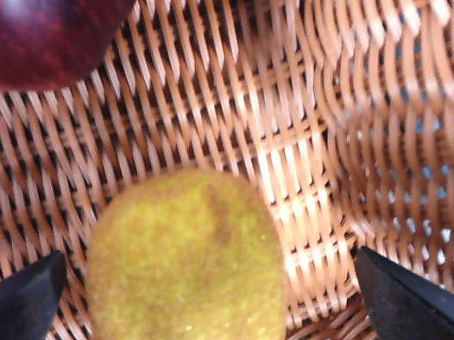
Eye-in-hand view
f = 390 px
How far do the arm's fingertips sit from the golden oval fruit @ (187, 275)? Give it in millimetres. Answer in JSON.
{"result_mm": 27}
